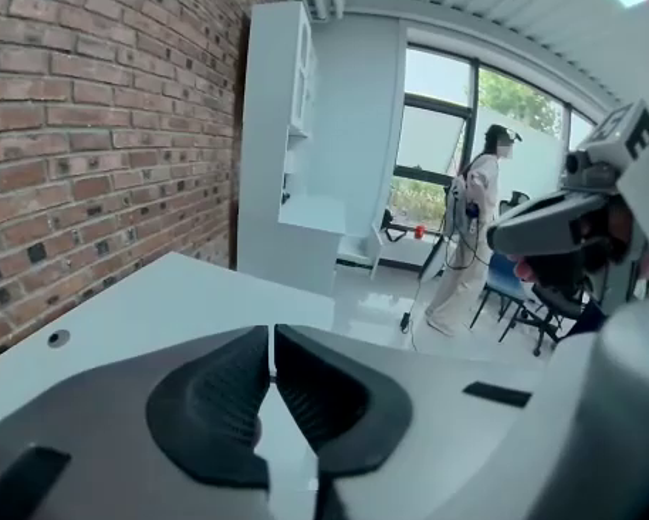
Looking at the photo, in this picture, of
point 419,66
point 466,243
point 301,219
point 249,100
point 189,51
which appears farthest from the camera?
point 419,66

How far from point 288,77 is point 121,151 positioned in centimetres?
80.2

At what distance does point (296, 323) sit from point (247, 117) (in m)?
0.961

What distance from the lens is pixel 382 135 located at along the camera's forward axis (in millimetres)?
1943

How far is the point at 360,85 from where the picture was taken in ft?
5.594

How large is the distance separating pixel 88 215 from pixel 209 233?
628mm

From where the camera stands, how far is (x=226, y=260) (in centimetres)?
121.4

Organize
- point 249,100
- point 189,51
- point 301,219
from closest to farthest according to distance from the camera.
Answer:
point 189,51 < point 249,100 < point 301,219

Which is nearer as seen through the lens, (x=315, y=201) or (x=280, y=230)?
(x=280, y=230)

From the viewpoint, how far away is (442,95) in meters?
2.008

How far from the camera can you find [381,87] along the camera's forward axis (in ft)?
5.651

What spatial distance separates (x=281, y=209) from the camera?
1311mm

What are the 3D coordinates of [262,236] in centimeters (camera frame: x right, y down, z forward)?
(-34.3, -12.7, 114.0)

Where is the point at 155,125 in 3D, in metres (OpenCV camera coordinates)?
(-0.501, -0.405, 0.434)

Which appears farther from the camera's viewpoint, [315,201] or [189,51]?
[315,201]

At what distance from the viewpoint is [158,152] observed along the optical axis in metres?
0.485

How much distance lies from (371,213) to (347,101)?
1.180 meters

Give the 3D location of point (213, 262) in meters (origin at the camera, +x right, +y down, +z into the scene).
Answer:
(-0.594, 0.025, 1.056)

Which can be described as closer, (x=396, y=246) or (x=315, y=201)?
(x=315, y=201)

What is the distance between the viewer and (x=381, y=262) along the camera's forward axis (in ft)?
8.397

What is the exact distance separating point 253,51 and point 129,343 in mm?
1250

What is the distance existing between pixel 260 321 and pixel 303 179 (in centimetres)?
136.8

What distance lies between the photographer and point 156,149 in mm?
476
